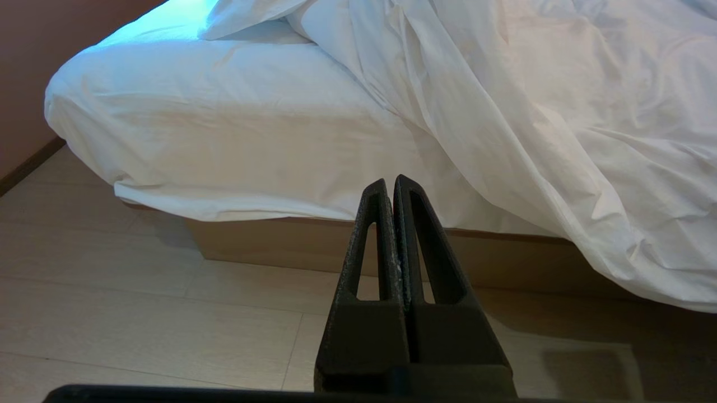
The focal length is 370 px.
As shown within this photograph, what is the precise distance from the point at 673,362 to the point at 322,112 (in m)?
0.943

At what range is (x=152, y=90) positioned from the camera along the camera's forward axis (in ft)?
2.190

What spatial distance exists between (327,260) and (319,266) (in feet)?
0.144

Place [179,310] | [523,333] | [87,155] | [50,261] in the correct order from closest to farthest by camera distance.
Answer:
[87,155], [523,333], [179,310], [50,261]

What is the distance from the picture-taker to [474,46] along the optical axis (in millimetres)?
430

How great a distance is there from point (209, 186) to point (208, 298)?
1.236ft

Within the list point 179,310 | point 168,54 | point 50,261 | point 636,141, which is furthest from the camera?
point 50,261

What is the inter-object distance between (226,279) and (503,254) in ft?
2.405

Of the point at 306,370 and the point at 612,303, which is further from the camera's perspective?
the point at 612,303

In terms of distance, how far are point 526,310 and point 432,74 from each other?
2.263ft

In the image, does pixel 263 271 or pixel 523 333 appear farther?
pixel 263 271

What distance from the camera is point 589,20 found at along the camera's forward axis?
0.658 meters

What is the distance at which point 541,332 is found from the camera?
869mm

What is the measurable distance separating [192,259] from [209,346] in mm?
287

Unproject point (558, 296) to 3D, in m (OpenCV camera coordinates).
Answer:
(0.506, 0.239, 0.929)

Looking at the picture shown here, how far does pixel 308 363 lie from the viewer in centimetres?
83.8

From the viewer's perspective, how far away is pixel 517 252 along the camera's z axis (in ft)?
2.715

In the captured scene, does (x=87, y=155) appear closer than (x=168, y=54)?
No

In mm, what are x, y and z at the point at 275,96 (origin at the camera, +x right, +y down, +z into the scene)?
(-149, -187, 631)

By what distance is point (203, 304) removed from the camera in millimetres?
962

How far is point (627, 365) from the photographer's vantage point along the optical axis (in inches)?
31.89

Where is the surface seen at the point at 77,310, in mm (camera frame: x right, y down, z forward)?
(-768, 290, 967)

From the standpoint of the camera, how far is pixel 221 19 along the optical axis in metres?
0.729
